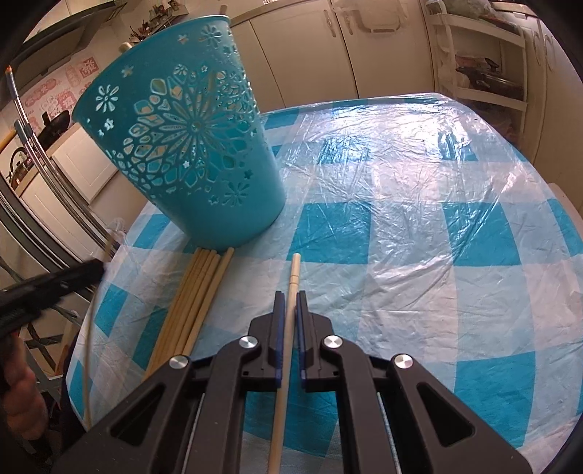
The z-distance from the camera to the table located at column 418, row 204 is 6 inches.
The blue bin located at column 190, row 145 has a depth from the camera of 4 inches.
The vector from the blue bin located at column 190, row 145 to the table located at column 418, row 204 has a length of 6 inches.
The estimated distance from the spot at column 211, row 147 to the spot at column 237, row 336 is 4 inches.
In this image, the depth of the spot at column 179, row 313 is roughly 6 inches.
